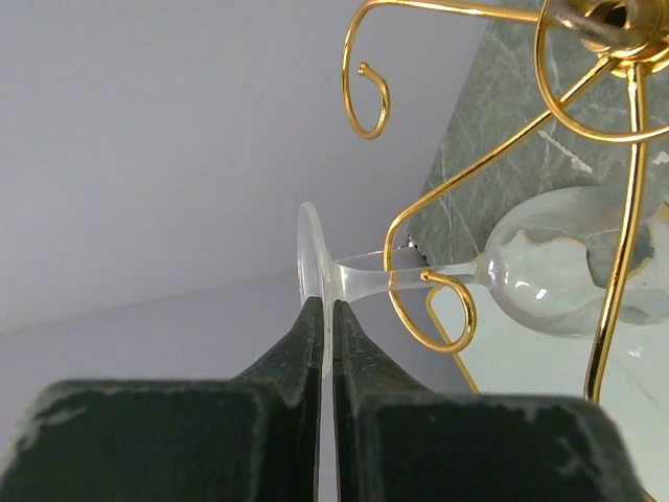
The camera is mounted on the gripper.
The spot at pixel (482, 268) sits 6.9 in from the camera.
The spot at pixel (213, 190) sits 20.5 in from the camera.
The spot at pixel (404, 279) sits 6.8 in from the camera.
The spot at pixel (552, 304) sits 6.5 in from the camera.
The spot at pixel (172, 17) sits 14.7 in from the camera.
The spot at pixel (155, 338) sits 21.8 in from the camera.
